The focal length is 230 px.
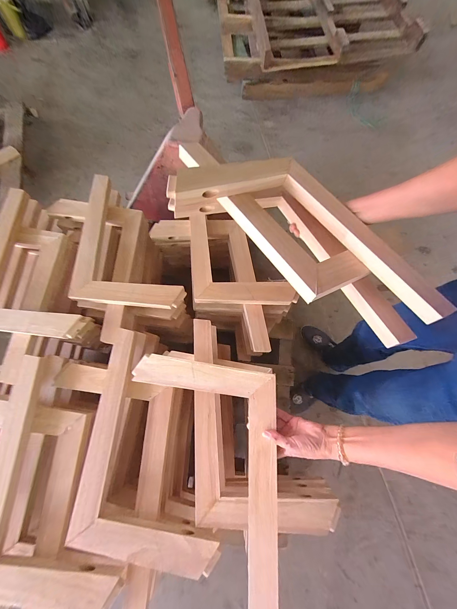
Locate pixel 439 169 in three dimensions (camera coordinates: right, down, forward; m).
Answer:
(0.326, -0.209, 0.360)

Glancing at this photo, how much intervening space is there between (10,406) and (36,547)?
0.30m

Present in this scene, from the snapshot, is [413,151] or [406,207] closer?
[406,207]

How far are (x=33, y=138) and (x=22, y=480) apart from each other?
1360 mm

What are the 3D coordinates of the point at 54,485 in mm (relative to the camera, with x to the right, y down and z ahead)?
(-399, 416, 537)

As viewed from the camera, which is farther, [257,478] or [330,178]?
[330,178]

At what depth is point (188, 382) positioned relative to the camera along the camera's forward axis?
1.614 feet

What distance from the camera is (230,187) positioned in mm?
439

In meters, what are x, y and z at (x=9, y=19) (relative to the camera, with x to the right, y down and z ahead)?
(-1.099, -1.430, 1.173)

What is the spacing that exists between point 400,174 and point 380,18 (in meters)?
1.40

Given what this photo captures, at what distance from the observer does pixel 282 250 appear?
1.389 ft

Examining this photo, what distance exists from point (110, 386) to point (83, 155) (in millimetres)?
1298

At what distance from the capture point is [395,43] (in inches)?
62.33

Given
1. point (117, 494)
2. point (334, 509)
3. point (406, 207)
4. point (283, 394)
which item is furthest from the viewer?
point (283, 394)

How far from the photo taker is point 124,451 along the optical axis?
61.5 cm

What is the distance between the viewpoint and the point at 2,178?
114.2cm

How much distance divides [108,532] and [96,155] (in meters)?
1.61

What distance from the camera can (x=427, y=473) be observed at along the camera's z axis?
0.30m

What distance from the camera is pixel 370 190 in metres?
1.39

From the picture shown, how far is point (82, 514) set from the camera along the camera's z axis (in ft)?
1.57

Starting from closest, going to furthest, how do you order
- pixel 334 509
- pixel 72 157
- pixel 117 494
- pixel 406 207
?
pixel 406 207 → pixel 334 509 → pixel 117 494 → pixel 72 157

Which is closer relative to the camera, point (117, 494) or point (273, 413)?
point (273, 413)

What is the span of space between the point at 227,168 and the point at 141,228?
420mm
